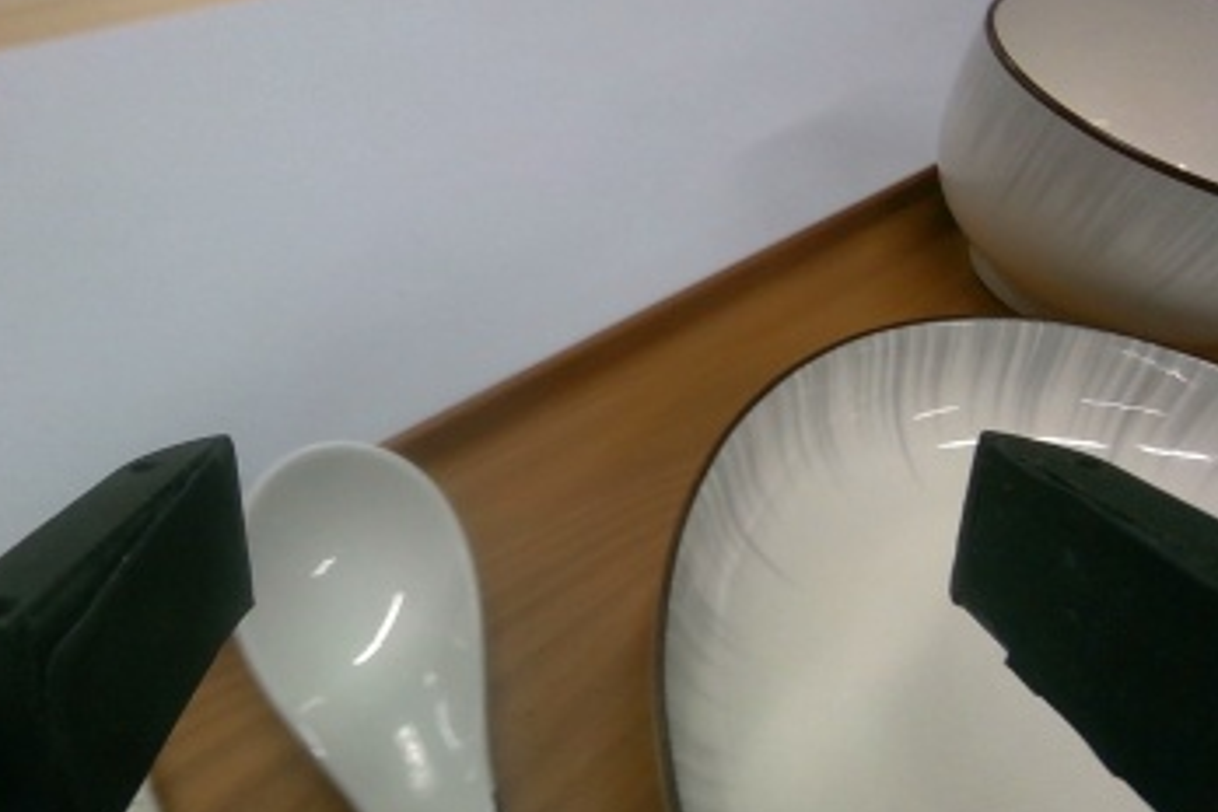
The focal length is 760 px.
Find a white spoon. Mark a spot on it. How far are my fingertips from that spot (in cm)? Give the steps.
Where the fingertips would meet: pixel (590, 463), depth: about 11.4 cm
White spoon: pixel (369, 642), depth: about 13.3 cm
Ahead = object depth - fingertip depth = 13.3 - 11.4 = 1.9 cm
Right of the fingertips: about -3.7 cm
Down from the fingertips: about 3.3 cm
Straight-line distance = sqrt(ahead^2 + right^2 + down^2) = sqrt(1.9^2 + (-3.7)^2 + 3.3^2) = 5.3 cm
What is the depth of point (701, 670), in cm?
13.2
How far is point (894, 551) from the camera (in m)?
0.160
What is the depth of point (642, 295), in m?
0.217
